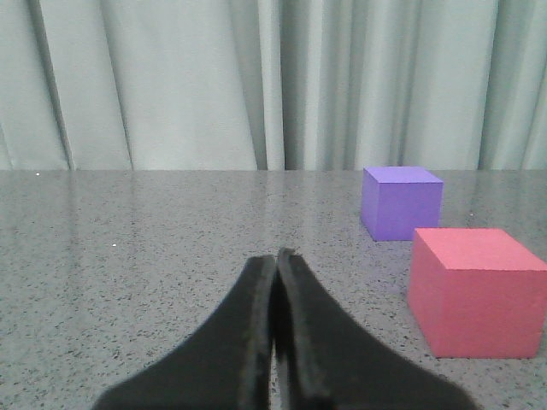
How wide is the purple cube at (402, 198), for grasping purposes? 7.9cm.
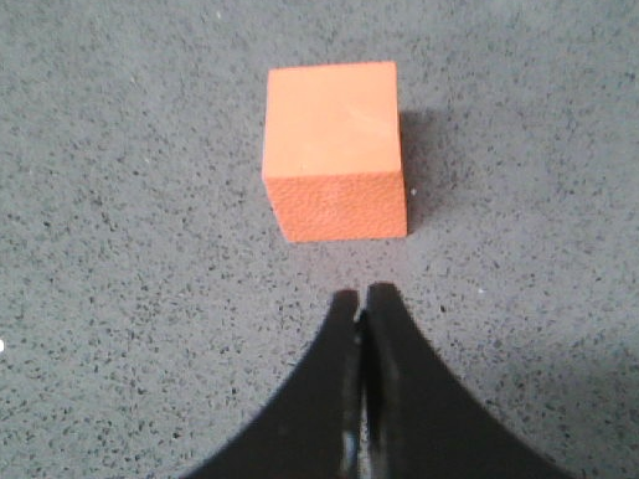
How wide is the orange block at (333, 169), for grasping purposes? 5.7cm.
